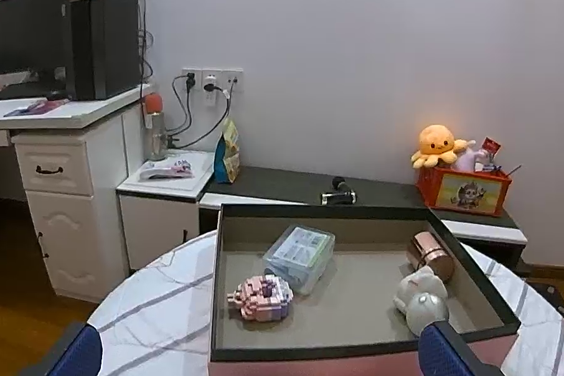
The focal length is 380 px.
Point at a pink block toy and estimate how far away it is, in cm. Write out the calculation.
Pixel: (262, 297)
Opposite edges: (241, 318), (285, 282)
Span in the image = √((285 − 241)² + (318 − 282)²) = 57 px
Physical span ≈ 5.7 cm
Depth = focal length × physical span ÷ span in the image = 380 × 5.7 ÷ 57 = 38.0 cm
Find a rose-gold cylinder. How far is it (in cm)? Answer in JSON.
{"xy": [431, 254], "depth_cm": 40.7}
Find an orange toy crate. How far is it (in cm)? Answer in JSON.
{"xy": [465, 190], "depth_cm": 124.2}
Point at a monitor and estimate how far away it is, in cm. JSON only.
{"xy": [28, 35], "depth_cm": 127.2}
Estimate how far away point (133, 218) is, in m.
1.318
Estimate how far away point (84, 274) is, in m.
1.299
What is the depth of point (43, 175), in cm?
110.6
